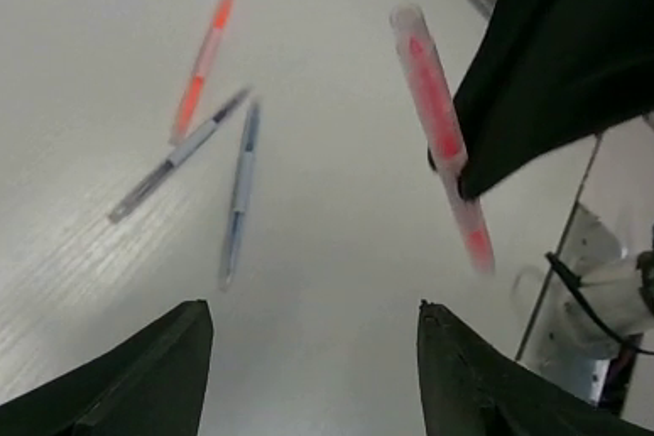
[request] How far to the left or right of where the gripper is pointing is the blue pen at (201, 134)?
[reply] About 0.086 m to the left, I think.
[request] Question for the scene: gripper goes 0.1 m ahead in its facing direction — is the blue pen at (201, 134) still beyond it? Answer yes or no.
[reply] Yes
